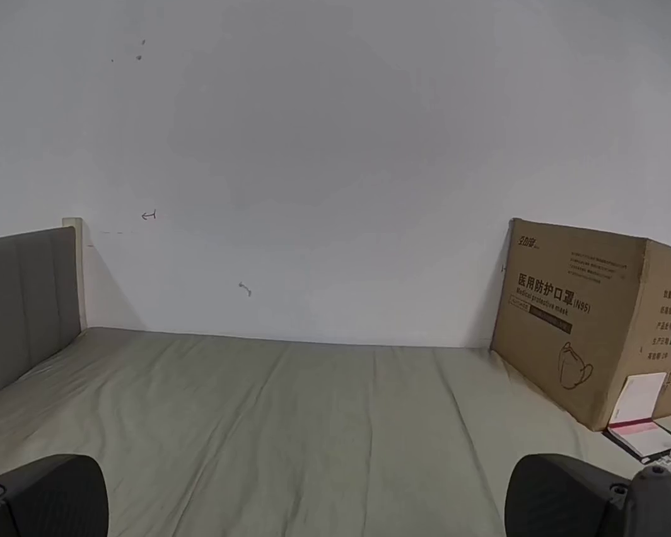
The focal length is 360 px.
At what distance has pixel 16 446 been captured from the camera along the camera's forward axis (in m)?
0.414

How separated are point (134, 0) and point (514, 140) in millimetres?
1437

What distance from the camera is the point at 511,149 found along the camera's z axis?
1171 millimetres

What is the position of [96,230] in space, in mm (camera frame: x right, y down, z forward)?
(-788, -140, 1017)

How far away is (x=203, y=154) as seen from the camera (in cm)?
103.6

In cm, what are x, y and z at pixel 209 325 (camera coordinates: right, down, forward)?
(-41.7, 18.8, 112.7)

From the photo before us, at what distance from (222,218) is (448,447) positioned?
0.892 m

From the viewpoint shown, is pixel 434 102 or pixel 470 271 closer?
pixel 434 102

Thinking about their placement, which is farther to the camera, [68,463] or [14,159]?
[14,159]

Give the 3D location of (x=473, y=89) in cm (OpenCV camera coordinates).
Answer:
(49.1, -62.6, 111.3)

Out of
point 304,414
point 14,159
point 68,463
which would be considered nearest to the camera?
point 68,463

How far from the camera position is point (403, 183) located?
1.144 metres

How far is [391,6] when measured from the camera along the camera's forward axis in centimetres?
102.2

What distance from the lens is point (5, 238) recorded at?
631mm

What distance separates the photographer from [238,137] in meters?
1.044

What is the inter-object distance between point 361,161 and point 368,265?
33.7 cm

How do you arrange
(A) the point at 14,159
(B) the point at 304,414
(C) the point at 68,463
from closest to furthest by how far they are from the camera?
(C) the point at 68,463 → (B) the point at 304,414 → (A) the point at 14,159

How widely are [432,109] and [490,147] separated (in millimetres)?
249

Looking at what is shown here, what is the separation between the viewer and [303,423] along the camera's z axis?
68.8 cm

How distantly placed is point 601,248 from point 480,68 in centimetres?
74.3

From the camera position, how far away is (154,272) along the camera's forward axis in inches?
42.22

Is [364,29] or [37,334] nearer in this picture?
[37,334]

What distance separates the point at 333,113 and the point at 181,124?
48.2 centimetres
